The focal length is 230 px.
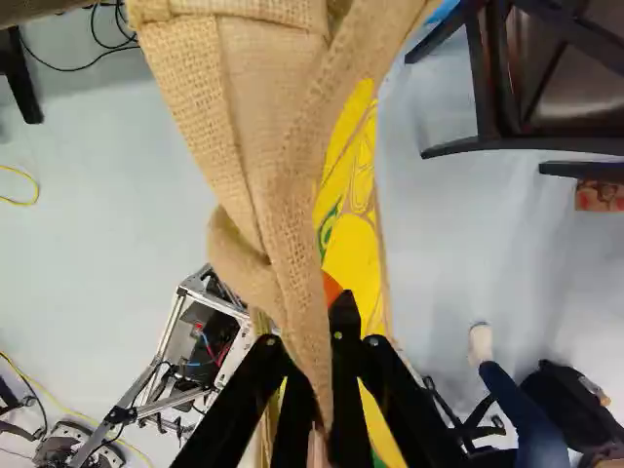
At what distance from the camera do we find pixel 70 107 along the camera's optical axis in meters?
0.934

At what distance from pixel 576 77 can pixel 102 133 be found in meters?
1.565

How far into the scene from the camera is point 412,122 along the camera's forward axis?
3.096 ft

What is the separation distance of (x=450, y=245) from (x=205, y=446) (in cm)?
122.8

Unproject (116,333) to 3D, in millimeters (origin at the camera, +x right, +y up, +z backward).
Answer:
(-1167, -518, -1308)

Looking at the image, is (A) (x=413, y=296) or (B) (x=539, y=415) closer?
(B) (x=539, y=415)

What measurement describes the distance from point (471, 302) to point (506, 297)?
0.180 meters

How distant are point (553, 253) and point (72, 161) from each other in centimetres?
228.8

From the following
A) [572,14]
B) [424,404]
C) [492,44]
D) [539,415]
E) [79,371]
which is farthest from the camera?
[79,371]

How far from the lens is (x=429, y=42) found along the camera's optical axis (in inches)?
28.16

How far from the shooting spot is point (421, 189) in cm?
103.0

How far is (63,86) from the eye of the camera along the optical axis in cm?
90.7

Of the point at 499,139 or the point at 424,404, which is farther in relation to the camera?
the point at 499,139

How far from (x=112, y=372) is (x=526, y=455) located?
2.059 meters

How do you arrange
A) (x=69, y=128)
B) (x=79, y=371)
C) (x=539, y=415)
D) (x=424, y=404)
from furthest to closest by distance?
(x=79, y=371) > (x=69, y=128) > (x=539, y=415) > (x=424, y=404)

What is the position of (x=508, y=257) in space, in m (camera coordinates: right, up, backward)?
(0.916, -0.071, -1.129)

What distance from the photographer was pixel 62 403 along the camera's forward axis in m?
1.495

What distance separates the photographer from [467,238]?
3.608 feet

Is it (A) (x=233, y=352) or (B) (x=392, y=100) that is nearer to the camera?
(A) (x=233, y=352)

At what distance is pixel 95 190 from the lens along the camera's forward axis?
104.8 centimetres

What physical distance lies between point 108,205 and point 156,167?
316mm

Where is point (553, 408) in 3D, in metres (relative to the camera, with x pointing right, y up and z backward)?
(1.168, -0.828, -1.122)

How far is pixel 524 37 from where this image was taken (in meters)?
0.436
